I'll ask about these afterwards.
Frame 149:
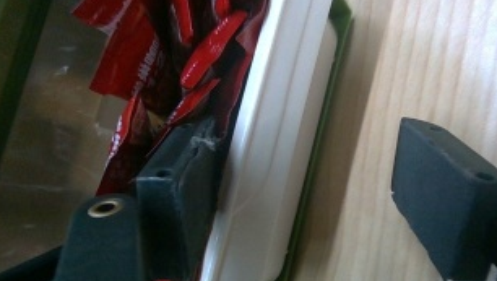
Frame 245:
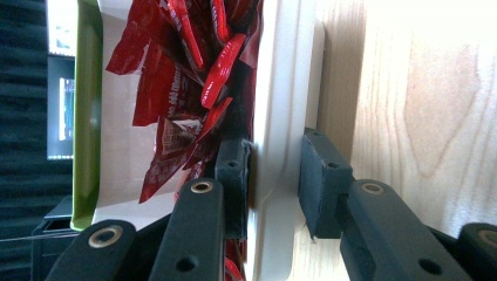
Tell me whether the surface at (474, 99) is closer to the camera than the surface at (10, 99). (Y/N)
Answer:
Y
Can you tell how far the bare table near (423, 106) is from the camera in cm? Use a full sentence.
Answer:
The bare table near (423, 106) lies at roughly 9.1 centimetres from the camera.
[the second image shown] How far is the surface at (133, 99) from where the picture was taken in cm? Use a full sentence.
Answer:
The surface at (133, 99) appears at a camera distance of 18.4 centimetres.
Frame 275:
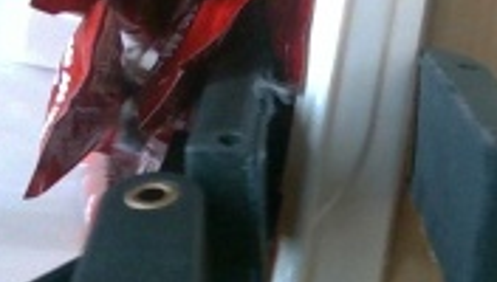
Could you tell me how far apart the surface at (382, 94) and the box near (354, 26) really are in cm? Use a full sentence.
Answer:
The real-world distance between the surface at (382, 94) and the box near (354, 26) is approximately 1.1 centimetres.
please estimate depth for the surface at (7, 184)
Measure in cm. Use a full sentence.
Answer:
The surface at (7, 184) is at a depth of 21.4 centimetres.
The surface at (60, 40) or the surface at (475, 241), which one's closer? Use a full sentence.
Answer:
Between the surface at (475, 241) and the surface at (60, 40), the lens is nearest to the surface at (475, 241).
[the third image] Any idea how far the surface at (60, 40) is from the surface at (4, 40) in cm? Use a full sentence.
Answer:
The Euclidean distance from the surface at (60, 40) to the surface at (4, 40) measures 1.8 centimetres.
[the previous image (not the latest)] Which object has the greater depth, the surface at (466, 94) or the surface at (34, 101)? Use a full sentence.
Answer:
Between the surface at (466, 94) and the surface at (34, 101), the greater distance from the camera belongs to the surface at (34, 101).
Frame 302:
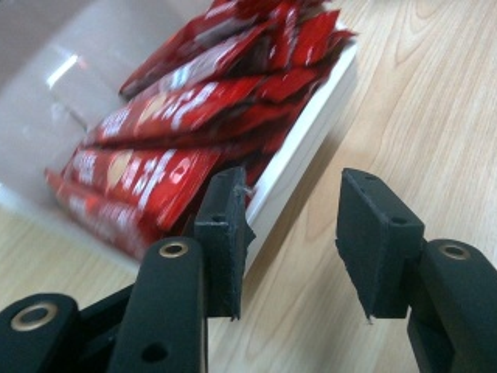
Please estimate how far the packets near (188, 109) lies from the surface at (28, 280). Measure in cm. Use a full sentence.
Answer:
The packets near (188, 109) and the surface at (28, 280) sit about 18.8 centimetres from each other.
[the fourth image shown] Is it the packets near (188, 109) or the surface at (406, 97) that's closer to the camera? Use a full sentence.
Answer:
Of the packets near (188, 109) and the surface at (406, 97), the shallower in depth is the packets near (188, 109).
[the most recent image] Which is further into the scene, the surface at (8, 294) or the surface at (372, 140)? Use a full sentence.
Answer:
Of the two, the surface at (8, 294) and the surface at (372, 140), the farther is the surface at (8, 294).
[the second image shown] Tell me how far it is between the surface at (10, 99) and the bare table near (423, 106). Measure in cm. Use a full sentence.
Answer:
The straight-line distance between the surface at (10, 99) and the bare table near (423, 106) is 227.9 centimetres.
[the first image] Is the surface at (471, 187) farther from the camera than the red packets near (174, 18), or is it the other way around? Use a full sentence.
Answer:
Checking the surface at (471, 187) against the red packets near (174, 18), the farther from the camera turns out to be the red packets near (174, 18).
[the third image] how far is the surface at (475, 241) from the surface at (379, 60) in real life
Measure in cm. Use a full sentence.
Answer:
Going straight from the surface at (379, 60) to the surface at (475, 241) covers 2.8 centimetres.
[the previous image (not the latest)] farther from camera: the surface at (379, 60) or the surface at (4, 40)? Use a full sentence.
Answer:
Between the surface at (4, 40) and the surface at (379, 60), the one that lies farther from the camera is the surface at (4, 40).
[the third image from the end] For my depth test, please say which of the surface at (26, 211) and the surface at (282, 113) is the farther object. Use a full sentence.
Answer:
Between the surface at (26, 211) and the surface at (282, 113), the one lying at greater depth is the surface at (26, 211).
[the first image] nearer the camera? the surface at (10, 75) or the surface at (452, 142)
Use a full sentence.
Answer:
In the comparison between the surface at (10, 75) and the surface at (452, 142), the closer to the camera is the surface at (452, 142).
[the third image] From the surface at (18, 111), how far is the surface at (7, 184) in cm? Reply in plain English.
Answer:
Straight-line distance, the surface at (18, 111) to the surface at (7, 184): 2.5 centimetres.
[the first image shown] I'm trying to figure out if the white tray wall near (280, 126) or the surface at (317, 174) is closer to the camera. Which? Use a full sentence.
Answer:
Comparing the white tray wall near (280, 126) and the surface at (317, 174), the smaller distance from the camera belongs to the white tray wall near (280, 126).
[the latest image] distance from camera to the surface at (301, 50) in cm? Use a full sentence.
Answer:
In camera coordinates, the surface at (301, 50) has a depth of 12.7 centimetres.
